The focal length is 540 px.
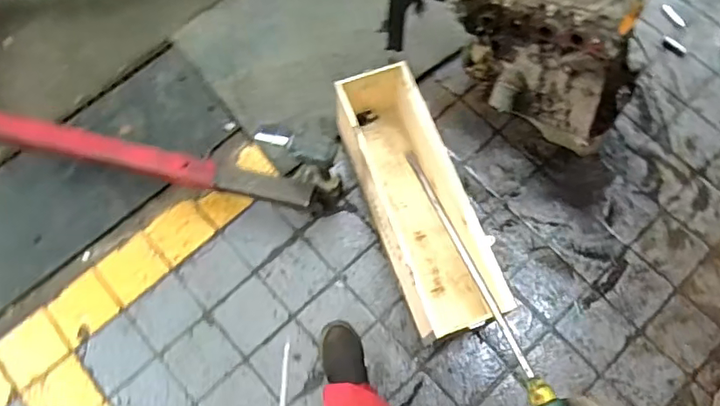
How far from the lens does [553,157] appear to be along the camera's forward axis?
60.01 inches

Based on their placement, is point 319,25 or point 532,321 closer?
point 532,321

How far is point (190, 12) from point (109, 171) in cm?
58.2

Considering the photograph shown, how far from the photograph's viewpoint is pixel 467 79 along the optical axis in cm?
155.9

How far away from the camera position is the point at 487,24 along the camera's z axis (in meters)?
1.304

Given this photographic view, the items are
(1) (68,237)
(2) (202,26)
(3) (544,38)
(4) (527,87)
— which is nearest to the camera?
(3) (544,38)

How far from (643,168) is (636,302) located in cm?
38.4

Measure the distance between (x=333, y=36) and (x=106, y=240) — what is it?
0.910 meters

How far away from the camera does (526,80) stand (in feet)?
4.451

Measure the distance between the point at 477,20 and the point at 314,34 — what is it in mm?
585

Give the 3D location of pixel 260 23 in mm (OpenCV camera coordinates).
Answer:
(-316, -572, 1706)

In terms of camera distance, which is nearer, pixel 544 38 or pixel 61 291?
pixel 544 38

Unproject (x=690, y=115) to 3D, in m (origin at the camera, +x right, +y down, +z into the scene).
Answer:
(0.952, -0.250, 1.543)

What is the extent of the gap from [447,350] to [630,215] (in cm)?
62.9

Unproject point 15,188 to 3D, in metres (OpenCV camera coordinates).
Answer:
(-0.980, -0.041, 1.523)

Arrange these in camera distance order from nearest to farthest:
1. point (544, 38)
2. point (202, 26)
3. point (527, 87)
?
point (544, 38), point (527, 87), point (202, 26)

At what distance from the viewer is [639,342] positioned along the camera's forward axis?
1341mm

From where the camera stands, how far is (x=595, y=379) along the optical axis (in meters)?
1.311

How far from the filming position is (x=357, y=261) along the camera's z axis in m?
1.429

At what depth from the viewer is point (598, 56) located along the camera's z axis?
3.736 feet

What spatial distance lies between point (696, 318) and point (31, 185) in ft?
5.992

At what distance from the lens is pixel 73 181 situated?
1545 mm

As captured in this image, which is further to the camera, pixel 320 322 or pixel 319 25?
pixel 319 25
